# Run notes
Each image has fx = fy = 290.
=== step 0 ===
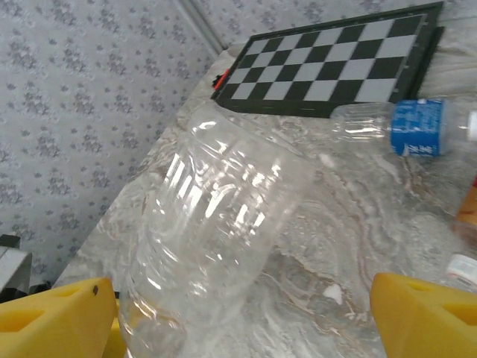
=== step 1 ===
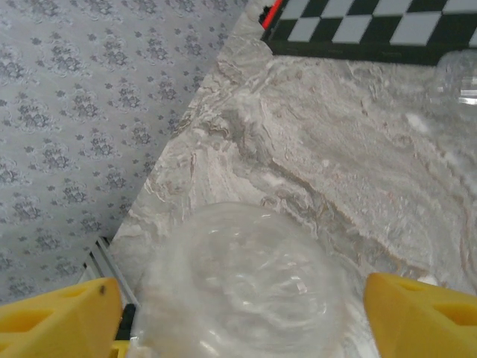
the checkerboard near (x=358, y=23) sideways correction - Right 15.7 cm
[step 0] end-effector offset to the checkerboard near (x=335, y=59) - Right 15.0 cm, then up 4.9 cm, then forward 41.5 cm
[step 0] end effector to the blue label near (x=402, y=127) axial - 23.2 cm
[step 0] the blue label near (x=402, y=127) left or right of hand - Right
